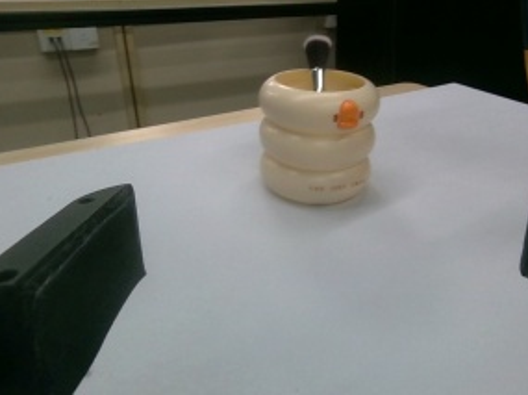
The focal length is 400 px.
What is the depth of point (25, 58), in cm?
124.1
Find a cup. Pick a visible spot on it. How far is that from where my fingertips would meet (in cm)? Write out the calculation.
Where the fingertips would meet: pixel (323, 198), depth ≈ 11.4 cm
Cup: pixel (319, 140), depth ≈ 31.5 cm
Forward = object depth - fingertip depth = 31.5 - 11.4 = 20.1 cm
Right of the fingertips ≈ 1.4 cm
Down from the fingertips ≈ -3.3 cm
Total distance = √(forward² + right² + down²) = √(20.1² + 1.4² + (-3.3)²) = 20.4 cm
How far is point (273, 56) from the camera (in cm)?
178.8
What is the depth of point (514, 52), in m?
1.219
